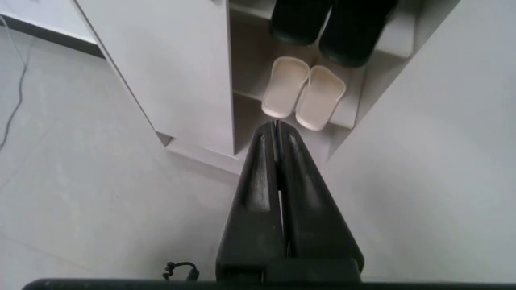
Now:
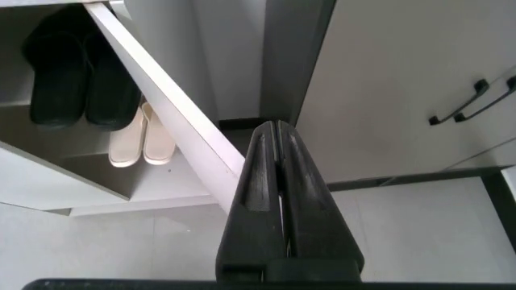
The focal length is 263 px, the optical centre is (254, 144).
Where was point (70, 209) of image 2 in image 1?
[170, 140]
